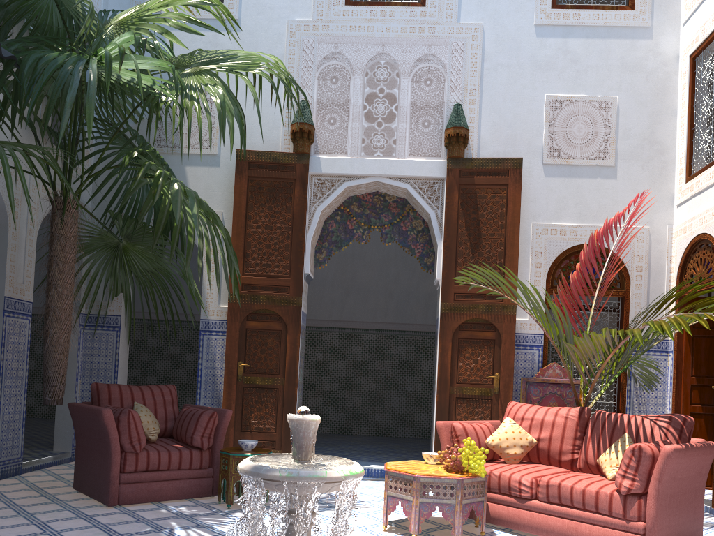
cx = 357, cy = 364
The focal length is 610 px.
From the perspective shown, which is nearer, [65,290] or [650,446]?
[650,446]

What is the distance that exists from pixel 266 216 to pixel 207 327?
39.2 inches

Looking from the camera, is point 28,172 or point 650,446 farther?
point 28,172

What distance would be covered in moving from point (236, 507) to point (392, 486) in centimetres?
100

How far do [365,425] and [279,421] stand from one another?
291 cm

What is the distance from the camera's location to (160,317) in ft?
25.4

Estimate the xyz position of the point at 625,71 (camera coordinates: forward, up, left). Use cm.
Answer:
(478, 229, -210)

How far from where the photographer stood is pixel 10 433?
4.04 m

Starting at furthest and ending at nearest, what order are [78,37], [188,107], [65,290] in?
[65,290], [188,107], [78,37]

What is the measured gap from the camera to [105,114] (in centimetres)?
499

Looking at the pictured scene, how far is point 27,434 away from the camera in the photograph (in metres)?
5.91

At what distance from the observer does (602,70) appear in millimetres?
4791

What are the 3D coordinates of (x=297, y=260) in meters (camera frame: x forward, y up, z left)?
(4.79, 0.81, 0.47)

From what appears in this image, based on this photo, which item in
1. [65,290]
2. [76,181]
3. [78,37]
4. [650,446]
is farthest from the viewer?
[76,181]

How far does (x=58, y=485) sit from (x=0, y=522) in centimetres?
95

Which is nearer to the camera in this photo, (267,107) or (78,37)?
(78,37)

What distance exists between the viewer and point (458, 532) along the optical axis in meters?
2.98

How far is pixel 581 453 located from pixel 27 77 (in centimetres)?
329

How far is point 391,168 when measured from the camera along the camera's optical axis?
483cm

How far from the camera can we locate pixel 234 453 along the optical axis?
137 inches

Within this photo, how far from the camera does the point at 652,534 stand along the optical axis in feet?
8.86

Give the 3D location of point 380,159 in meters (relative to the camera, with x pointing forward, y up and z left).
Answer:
(4.84, 1.62, -0.19)

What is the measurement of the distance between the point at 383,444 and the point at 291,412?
211 cm
